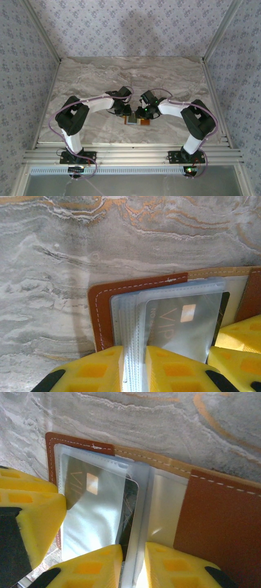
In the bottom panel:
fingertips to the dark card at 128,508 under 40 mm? Yes.
